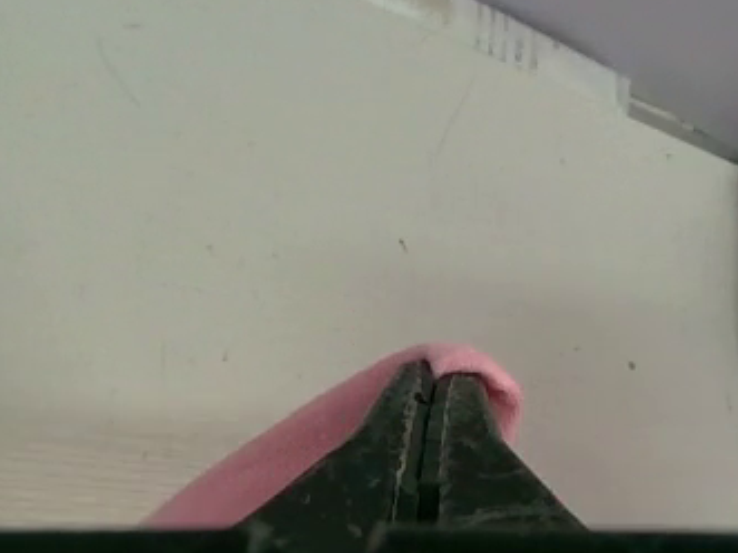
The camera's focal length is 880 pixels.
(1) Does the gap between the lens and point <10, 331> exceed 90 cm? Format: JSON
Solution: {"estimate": false}
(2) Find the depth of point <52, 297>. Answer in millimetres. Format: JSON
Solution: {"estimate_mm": 431}
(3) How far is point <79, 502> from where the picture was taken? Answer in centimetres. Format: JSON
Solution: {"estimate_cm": 40.9}
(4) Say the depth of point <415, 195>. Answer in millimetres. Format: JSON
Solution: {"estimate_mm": 566}
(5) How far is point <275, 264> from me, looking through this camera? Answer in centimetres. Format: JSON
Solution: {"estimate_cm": 49.8}
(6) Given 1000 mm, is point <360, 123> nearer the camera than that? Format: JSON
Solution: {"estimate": true}
